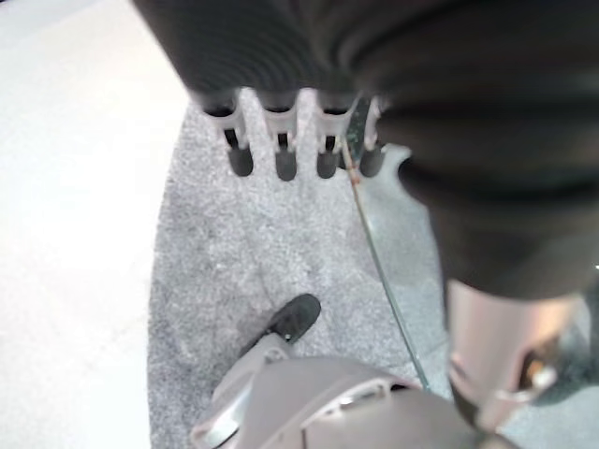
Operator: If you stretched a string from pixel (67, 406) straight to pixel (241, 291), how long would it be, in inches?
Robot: 15.5
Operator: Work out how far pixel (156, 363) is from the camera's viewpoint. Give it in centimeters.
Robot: 59.0
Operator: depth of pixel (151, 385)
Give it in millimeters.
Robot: 582
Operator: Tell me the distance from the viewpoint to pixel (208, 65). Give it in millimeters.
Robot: 100
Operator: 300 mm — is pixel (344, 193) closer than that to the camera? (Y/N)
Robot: N
